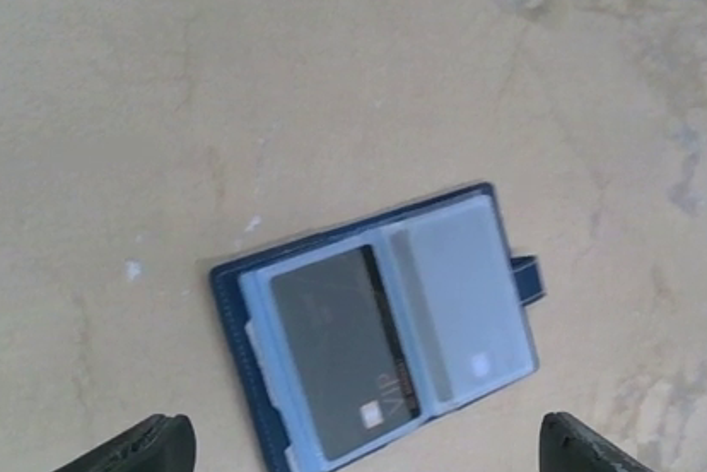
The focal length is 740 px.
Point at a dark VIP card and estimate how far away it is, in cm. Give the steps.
Location: (333, 306)
Opposite edges: (318, 262), (376, 439)
Size in pixels = sqrt((376 - 318)^2 + (439 - 262)^2) = 186 px
Actual size ≈ 8.5 cm
Depth = focal length * actual size / size in pixels = 740 * 8.5 / 186 = 33.8 cm
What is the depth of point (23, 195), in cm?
27.0
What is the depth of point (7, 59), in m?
0.267
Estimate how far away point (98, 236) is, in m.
0.283
